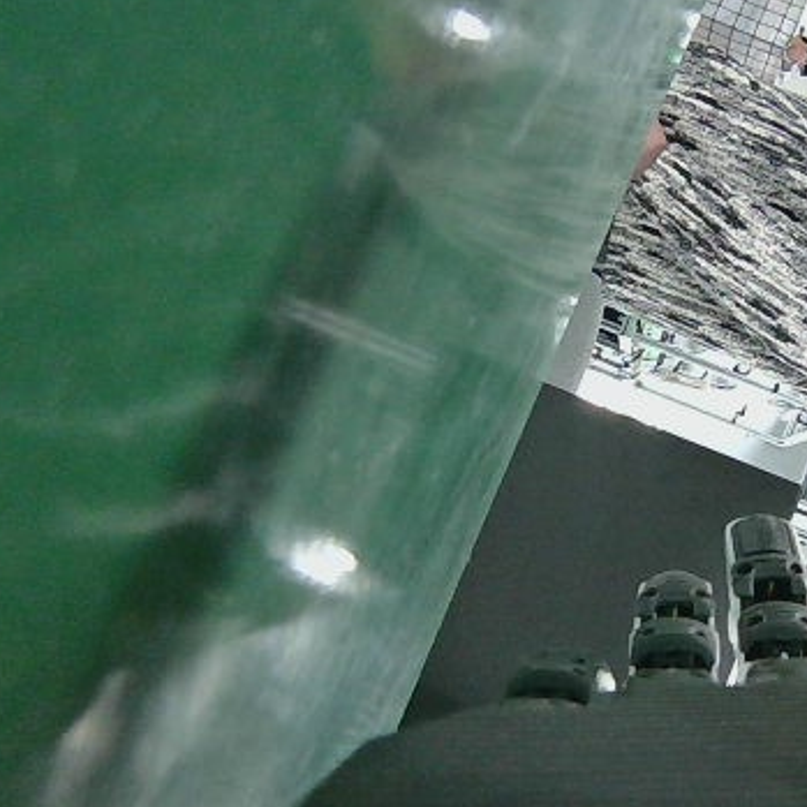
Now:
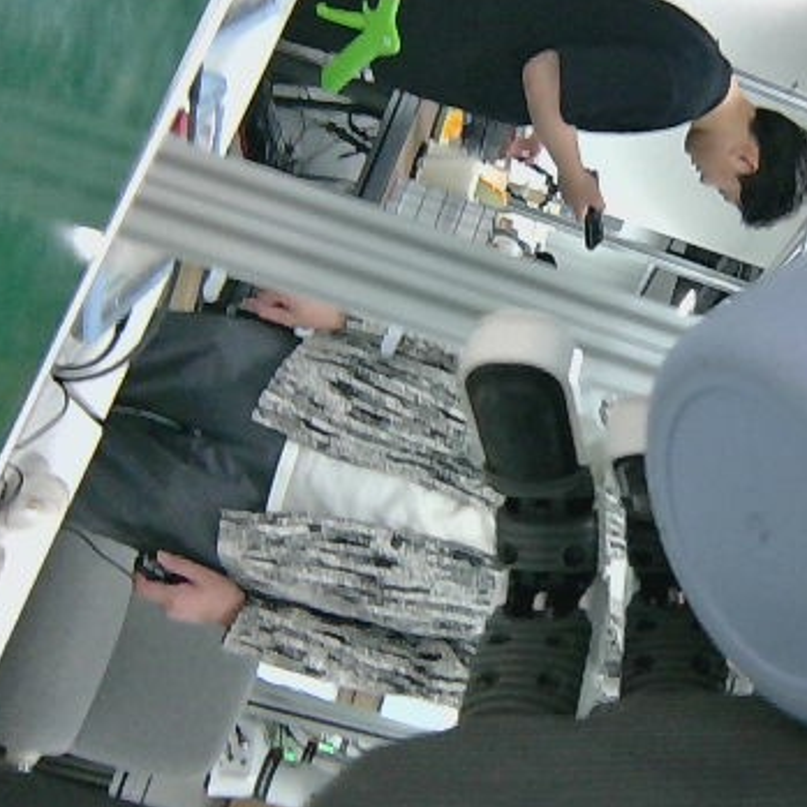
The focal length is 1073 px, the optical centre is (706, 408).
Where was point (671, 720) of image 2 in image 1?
on the gripper
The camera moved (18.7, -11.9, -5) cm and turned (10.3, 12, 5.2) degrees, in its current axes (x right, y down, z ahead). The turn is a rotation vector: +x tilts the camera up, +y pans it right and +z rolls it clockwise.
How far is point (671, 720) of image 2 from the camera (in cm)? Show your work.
Same point in image 1: it moves with the camera, so can't triangulate
Estimated depth ≈ 9.4 cm
